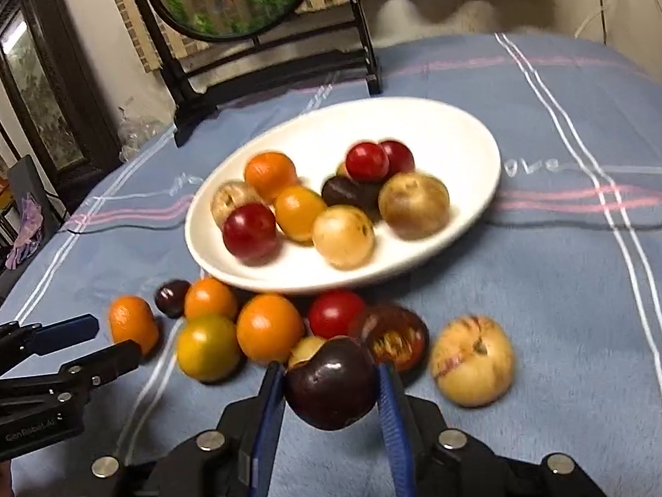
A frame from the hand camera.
Which side, left or right, should the arm veer to deliberately nudge the white plate at pixel (451, 145)?
1) right
2) left
Answer: 1)
If the white plate at pixel (451, 145) gets towed away from the middle of the image, which side goes last, left or right?
1) left
2) right
Answer: 1)
